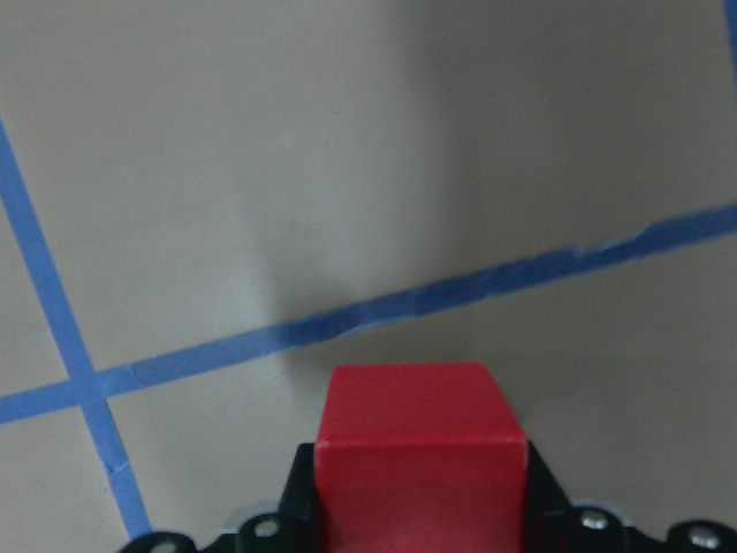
Query: Checking: how far is the point at x=599, y=318 from my camera right now?
a. 0.179 m b. 0.319 m c. 0.571 m d. 0.100 m
Result: a. 0.179 m
Query: distance from the point at x=357, y=466 to the point at x=74, y=292?
a. 0.125 m b. 0.264 m
Result: a. 0.125 m
Query: What depth would a depth sensor at the camera report for the point at x=677, y=475?
a. 0.187 m b. 0.366 m c. 0.096 m
Result: a. 0.187 m
Query: Report the depth value at the point at x=122, y=151.
a. 0.176 m b. 0.260 m c. 0.384 m d. 0.567 m
Result: a. 0.176 m
